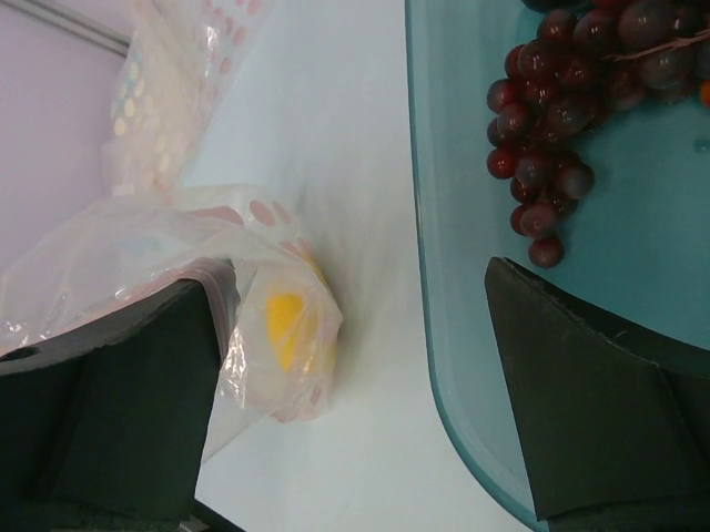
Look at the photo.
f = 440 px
[request] Quick one: the surface at (254,459) or the surface at (527,330), which is farther out from the camera?
[reply] The surface at (254,459)
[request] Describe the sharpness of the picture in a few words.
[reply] Slightly soft and hazy
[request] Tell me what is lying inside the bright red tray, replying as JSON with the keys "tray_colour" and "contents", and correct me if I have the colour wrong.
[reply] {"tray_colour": "blue-green, not bright red", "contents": "a bunch of dark red grapes"}
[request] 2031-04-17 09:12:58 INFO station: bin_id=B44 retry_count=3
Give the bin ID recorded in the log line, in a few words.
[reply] B44
[request] Check the photo: how much farther is the surface at (374,318) than the surface at (226,326)? Answer in cm.
[reply] 22.4 cm
[request] Tell me which of the dark purple grapes at (560,100) and the surface at (607,450) sits nearer to the lens.
[reply] The surface at (607,450)
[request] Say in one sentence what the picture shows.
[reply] Two dark gripper fingers are seen over a white surface, with a crumpled clear plastic bag on the left and a bunch of dark red grapes in a blue-green tray on the right.
[request] Compare the depth of the surface at (693,355) and the surface at (516,152). Which is farther?
[reply] The surface at (516,152)
